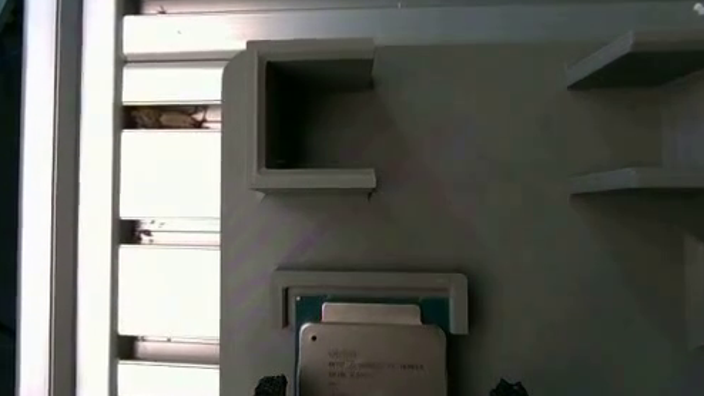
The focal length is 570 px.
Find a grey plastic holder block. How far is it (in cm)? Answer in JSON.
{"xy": [291, 74], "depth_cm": 15.6}
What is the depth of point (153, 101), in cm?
19.1
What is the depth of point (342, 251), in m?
0.17
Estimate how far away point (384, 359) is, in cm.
16.0
